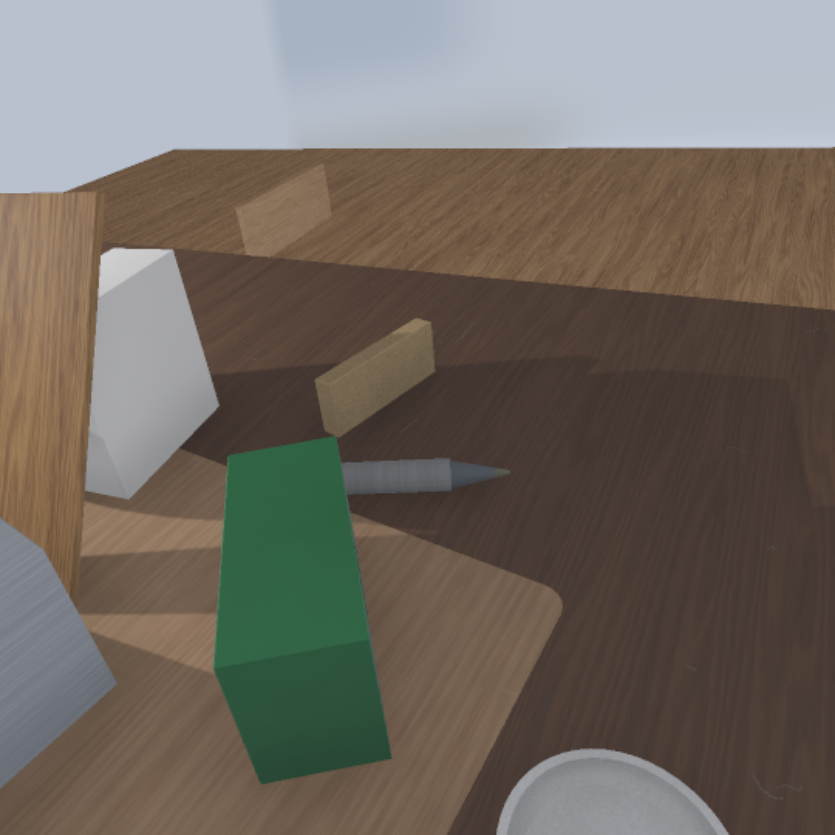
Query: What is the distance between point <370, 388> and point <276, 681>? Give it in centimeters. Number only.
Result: 20.6
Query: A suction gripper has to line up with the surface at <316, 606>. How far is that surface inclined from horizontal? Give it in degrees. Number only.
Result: 0
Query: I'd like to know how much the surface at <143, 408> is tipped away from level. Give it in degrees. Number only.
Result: 90
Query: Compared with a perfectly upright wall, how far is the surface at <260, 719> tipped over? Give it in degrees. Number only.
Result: 0
